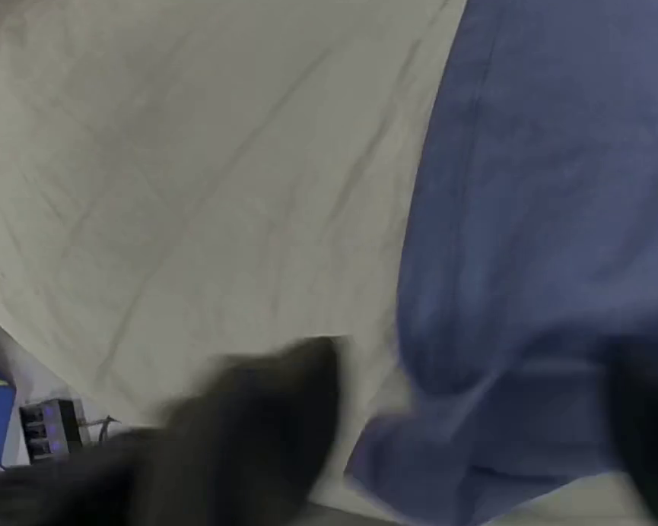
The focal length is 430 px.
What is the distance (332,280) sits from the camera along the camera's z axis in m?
0.160

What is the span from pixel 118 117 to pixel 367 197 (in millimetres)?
143

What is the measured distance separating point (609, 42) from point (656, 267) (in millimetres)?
121

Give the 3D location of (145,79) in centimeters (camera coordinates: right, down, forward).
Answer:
(-10.6, -9.0, 21.4)

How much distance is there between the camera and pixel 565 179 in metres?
0.152

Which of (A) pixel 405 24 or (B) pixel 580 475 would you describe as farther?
(A) pixel 405 24

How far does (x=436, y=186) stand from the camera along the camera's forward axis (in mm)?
161

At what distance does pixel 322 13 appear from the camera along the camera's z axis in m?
0.204

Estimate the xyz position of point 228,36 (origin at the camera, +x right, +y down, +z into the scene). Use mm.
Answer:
(-61, -116, 212)

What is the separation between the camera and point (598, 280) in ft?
0.451

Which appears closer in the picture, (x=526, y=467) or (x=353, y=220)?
(x=526, y=467)

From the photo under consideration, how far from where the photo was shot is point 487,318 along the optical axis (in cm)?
14.5

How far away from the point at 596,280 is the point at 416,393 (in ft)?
0.252

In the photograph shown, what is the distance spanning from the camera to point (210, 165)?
0.186m

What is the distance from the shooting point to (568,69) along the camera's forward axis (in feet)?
0.536

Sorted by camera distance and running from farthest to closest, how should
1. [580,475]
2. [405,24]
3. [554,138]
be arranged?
[405,24] > [554,138] > [580,475]

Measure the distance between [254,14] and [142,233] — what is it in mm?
131

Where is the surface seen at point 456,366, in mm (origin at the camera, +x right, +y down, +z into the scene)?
(41, 37, 142)

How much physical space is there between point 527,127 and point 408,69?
0.061 m

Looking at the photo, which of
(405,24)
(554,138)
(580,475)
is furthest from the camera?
(405,24)

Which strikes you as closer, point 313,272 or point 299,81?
point 313,272

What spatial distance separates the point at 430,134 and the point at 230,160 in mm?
87

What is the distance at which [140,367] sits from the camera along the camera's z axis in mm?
166
